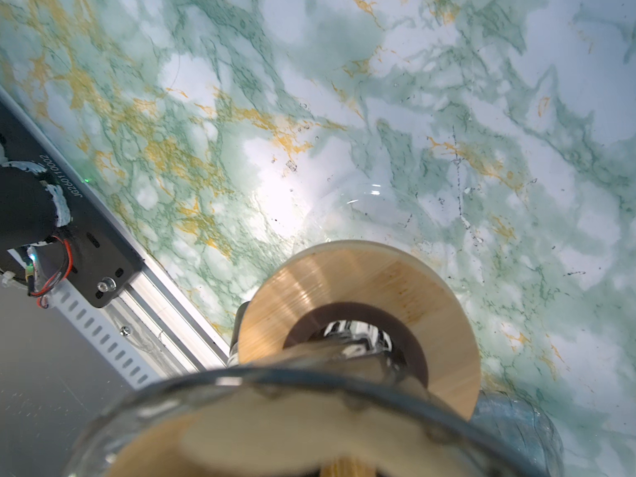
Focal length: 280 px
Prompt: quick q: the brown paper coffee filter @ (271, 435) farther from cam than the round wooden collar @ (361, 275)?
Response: No

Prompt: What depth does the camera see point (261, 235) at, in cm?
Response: 24.6 centimetres

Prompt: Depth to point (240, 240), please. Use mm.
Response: 252 millimetres

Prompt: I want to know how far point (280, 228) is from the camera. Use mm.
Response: 240 millimetres

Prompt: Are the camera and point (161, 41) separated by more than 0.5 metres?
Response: No

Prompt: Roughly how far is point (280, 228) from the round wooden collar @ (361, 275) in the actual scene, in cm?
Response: 14.6 centimetres

